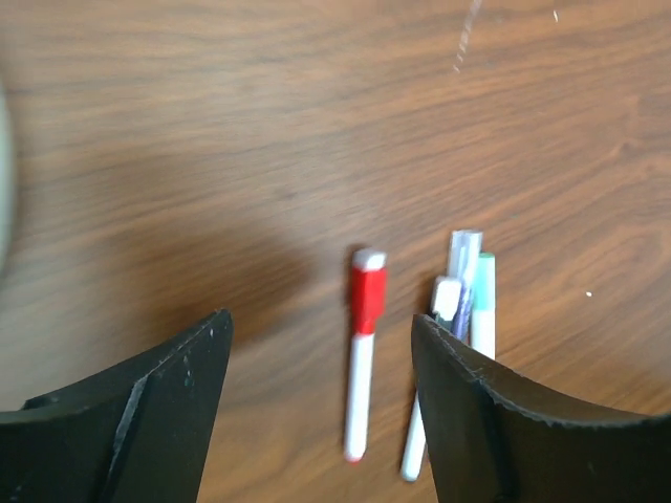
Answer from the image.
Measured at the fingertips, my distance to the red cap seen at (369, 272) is 4.4 cm.
